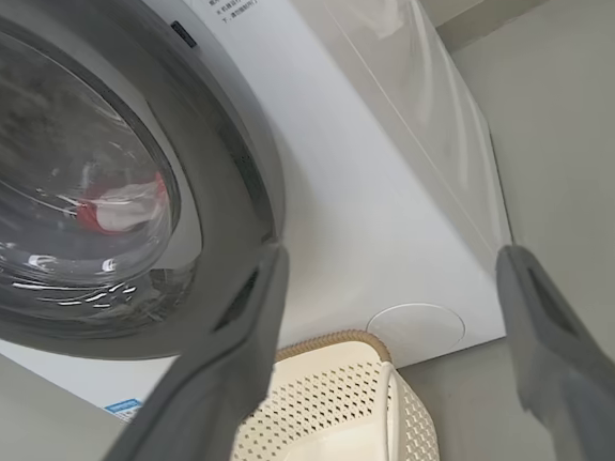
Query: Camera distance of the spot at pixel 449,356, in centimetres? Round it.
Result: 61 cm
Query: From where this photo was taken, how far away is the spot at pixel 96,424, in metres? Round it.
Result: 1.04 m
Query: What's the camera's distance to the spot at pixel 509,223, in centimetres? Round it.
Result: 69 cm
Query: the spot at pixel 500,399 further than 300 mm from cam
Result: yep
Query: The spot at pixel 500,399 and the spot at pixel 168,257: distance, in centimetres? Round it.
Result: 37 cm
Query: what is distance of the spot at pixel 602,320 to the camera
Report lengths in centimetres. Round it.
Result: 51 cm
